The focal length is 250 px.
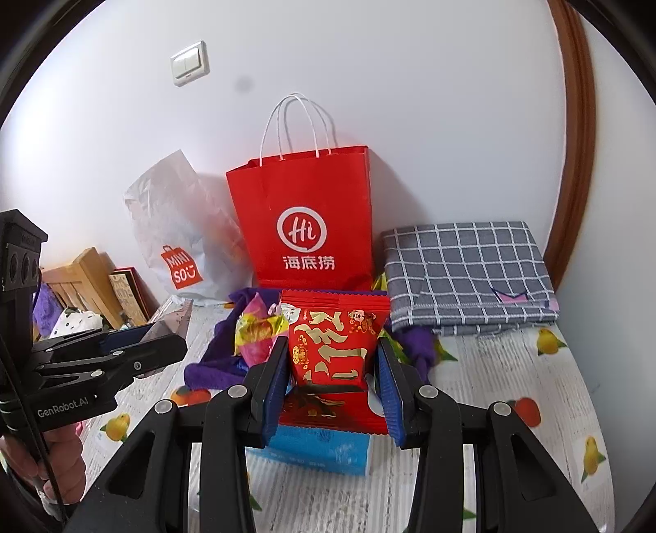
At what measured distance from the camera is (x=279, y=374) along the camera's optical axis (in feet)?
0.299

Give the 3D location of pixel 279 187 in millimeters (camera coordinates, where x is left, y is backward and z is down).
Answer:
(83, -370, -141)

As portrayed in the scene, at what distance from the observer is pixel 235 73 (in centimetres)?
34.0

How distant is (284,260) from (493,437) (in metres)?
0.432

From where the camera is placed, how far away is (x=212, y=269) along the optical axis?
1.479ft

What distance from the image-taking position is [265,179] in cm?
36.4

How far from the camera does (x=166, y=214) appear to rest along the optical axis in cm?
36.3

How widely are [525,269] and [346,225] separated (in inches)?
14.48

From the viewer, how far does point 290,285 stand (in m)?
0.486

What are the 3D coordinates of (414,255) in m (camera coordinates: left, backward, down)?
(-0.155, -0.463, -0.045)

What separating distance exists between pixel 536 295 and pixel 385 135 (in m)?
0.410

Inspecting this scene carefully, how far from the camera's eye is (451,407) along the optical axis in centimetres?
6.7

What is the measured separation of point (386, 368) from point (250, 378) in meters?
0.054

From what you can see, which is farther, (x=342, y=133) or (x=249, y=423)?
(x=342, y=133)

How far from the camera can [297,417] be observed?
100mm

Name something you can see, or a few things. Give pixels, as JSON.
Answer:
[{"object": "wooden rack", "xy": [85, 279]}]

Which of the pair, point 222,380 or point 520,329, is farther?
point 520,329

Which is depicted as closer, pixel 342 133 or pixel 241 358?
pixel 241 358
